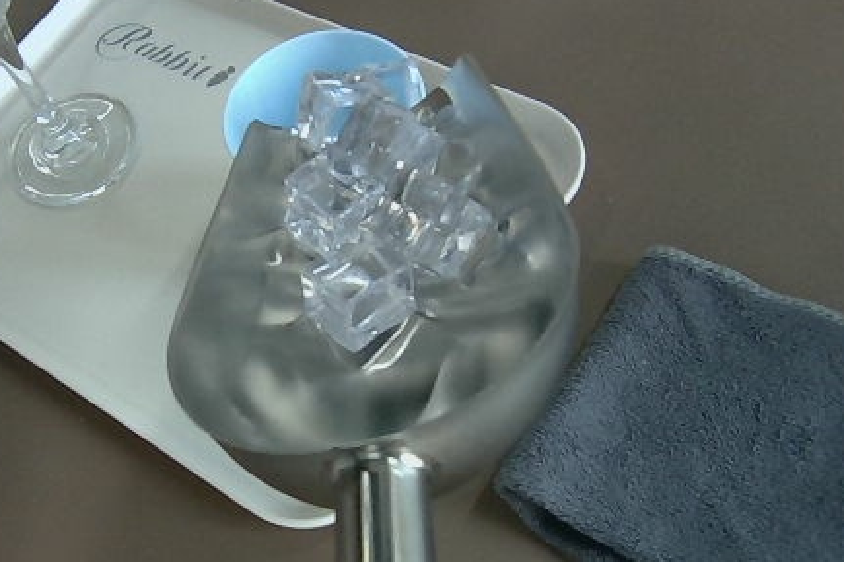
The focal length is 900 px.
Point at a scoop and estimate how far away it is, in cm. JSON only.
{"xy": [372, 430], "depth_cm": 13.6}
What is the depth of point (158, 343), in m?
0.403
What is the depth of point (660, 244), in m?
0.375
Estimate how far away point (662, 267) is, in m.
0.358
